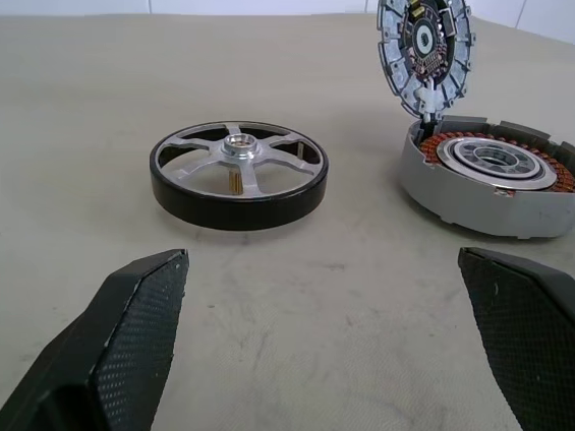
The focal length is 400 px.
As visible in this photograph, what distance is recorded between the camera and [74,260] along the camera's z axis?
6.66 inches

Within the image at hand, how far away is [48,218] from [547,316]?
0.201m

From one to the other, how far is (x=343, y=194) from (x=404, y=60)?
9.0 cm

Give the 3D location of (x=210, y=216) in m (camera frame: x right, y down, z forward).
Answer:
(-0.034, 0.000, 0.181)

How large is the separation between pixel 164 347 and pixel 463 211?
0.173 metres

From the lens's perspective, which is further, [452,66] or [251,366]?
[452,66]

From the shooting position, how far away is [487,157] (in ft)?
0.762

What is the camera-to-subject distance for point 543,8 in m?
0.840

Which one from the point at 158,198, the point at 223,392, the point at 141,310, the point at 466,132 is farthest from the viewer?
the point at 466,132

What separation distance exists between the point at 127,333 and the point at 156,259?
2.5 cm

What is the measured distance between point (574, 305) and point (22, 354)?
0.503ft

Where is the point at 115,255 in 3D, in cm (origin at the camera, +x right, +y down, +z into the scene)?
(-7.5, 1.8, 17.4)

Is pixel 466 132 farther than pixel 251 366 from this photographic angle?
Yes

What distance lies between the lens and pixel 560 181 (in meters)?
0.215

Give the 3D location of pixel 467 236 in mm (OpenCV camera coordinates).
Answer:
(93, 11, 209)

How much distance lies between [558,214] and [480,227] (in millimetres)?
37

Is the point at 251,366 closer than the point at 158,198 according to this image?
Yes

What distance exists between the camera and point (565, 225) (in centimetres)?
20.8

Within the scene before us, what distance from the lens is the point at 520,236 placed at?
207 millimetres

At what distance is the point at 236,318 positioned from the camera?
151mm

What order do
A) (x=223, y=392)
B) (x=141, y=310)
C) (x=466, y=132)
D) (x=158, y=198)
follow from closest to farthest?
(x=141, y=310) → (x=223, y=392) → (x=158, y=198) → (x=466, y=132)

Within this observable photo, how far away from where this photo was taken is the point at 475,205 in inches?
8.06

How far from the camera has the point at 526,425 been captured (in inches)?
2.96
